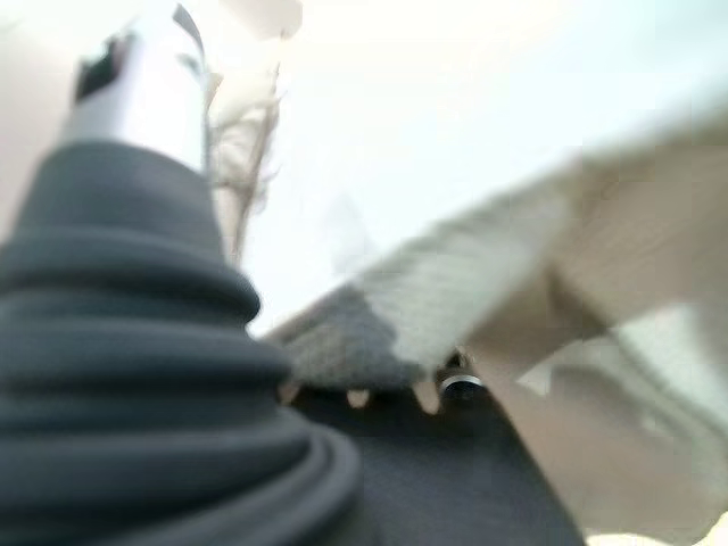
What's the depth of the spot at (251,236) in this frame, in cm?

85.8 centimetres

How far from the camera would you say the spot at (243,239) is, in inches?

34.8 inches

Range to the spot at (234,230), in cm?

89.9 centimetres

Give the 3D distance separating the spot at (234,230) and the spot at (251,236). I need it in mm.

69 millimetres

